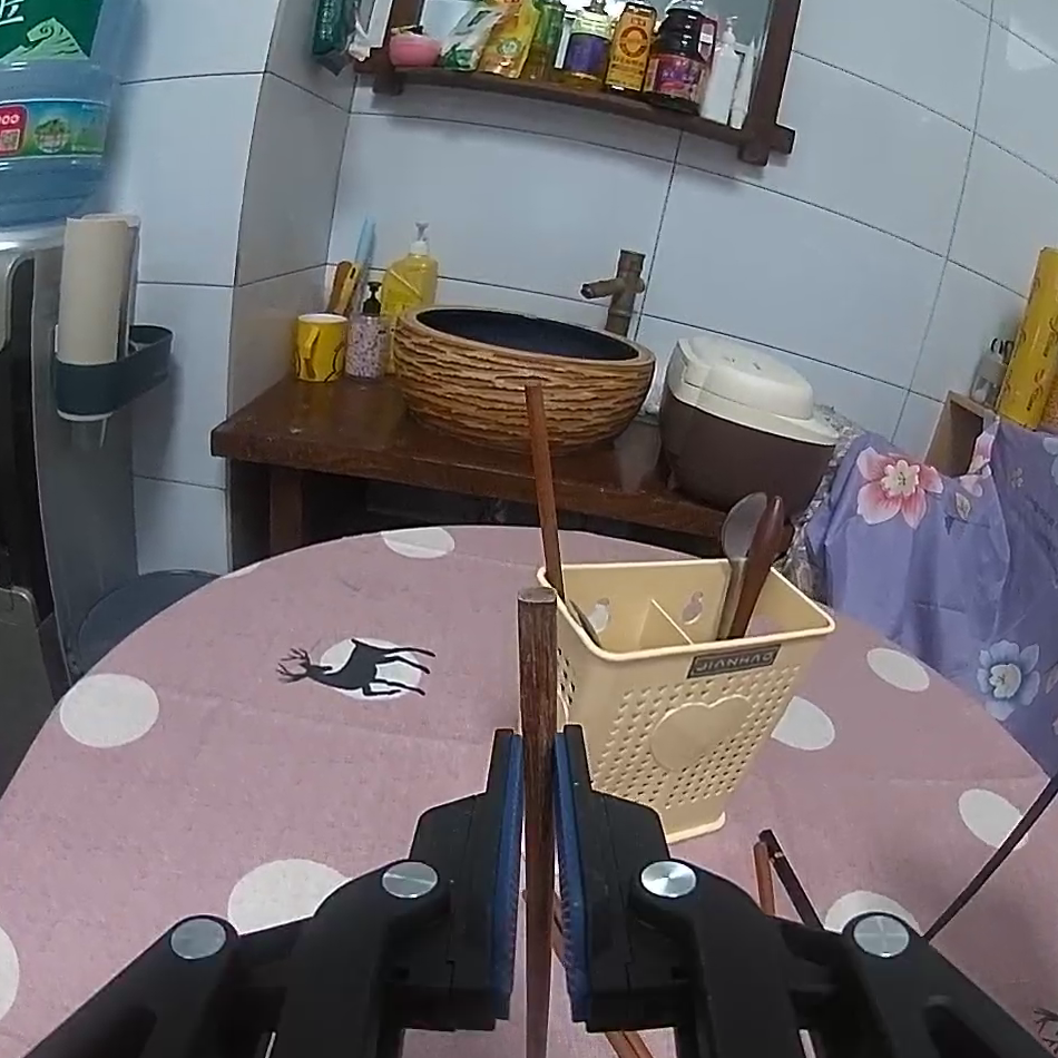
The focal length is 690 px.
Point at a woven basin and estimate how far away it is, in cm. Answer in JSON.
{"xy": [466, 366], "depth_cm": 82.5}
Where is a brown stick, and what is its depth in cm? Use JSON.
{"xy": [534, 627], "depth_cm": 11.0}
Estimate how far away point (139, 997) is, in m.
0.050
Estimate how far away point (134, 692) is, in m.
0.390
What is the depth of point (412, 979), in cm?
6.1
